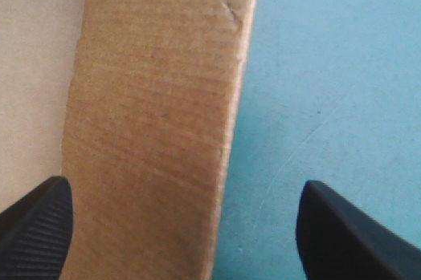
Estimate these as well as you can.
Based on the wrist camera, what up or down move of the end effector aligns it with the bare teal-green cover at (x=342, y=49)? 0.020 metres up
how far forward must the claw go to be level with the bare teal-green cover at (x=342, y=49) ~0.126 metres
Does the bare teal-green cover at (x=342, y=49) appear on the left or right relative to the tool tip? right
